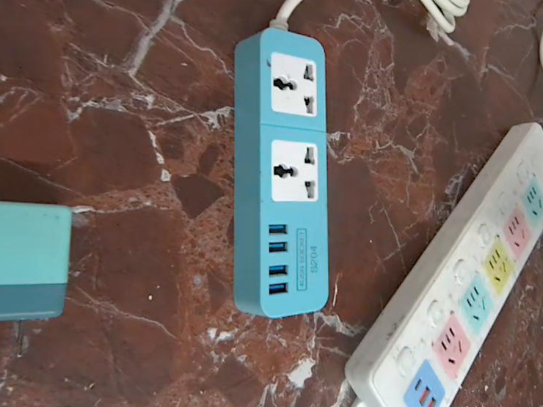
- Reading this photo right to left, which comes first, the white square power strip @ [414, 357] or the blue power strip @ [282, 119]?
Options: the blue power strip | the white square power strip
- the white square power strip
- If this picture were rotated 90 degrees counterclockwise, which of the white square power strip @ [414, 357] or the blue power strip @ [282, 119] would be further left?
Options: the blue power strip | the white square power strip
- the blue power strip
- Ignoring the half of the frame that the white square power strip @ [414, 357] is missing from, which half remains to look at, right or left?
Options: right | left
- right
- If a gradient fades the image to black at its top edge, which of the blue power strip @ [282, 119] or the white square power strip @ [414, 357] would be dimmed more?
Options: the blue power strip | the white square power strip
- the blue power strip
